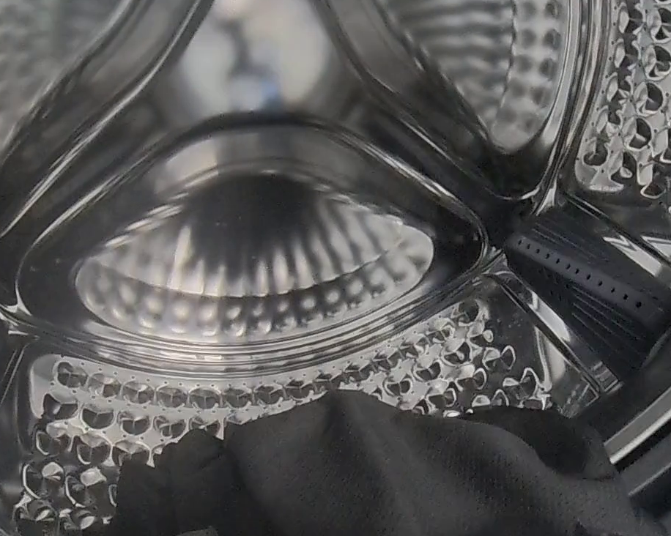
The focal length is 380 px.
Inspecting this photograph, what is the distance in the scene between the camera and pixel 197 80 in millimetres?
198

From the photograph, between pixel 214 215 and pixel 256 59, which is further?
pixel 214 215

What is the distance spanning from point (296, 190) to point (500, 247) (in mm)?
190

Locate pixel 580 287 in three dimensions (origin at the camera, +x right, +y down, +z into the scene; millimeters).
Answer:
(158, 8, 217)

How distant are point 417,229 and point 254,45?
0.599ft

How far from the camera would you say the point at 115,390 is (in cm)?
26.5

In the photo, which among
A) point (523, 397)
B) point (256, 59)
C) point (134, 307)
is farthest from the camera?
point (134, 307)

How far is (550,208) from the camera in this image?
0.985 ft

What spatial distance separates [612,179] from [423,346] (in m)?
0.21

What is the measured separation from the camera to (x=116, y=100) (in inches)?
7.62

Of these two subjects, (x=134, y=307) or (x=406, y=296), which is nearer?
(x=134, y=307)

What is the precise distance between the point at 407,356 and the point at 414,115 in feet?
0.62

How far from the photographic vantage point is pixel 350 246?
0.31 m

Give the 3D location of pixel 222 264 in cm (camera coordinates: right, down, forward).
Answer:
(-8.6, -0.4, 28.9)

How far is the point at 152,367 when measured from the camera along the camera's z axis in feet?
1.01

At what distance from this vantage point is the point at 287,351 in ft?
1.08

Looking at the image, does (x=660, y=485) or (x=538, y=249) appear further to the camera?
(x=538, y=249)

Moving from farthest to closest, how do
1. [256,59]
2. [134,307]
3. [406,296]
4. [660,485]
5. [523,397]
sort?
[406,296], [134,307], [523,397], [256,59], [660,485]

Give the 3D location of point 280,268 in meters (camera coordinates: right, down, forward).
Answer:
(-0.043, 0.000, 0.306)

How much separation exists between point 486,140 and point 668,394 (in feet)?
0.77

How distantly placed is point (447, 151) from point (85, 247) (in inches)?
10.42

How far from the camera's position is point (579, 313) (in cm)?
22.8

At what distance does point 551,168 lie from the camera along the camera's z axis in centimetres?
30.1
